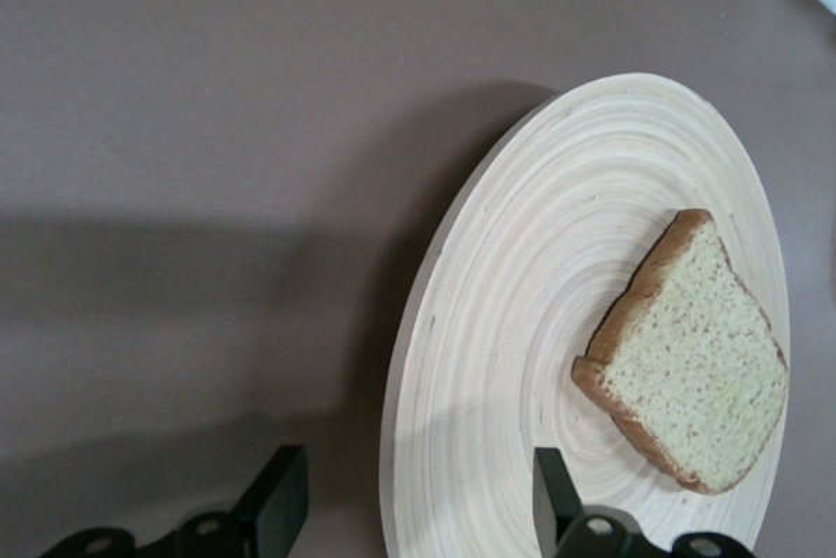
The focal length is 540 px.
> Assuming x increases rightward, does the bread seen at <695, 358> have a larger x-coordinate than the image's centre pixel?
yes
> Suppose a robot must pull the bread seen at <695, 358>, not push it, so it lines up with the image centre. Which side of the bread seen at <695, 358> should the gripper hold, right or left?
left
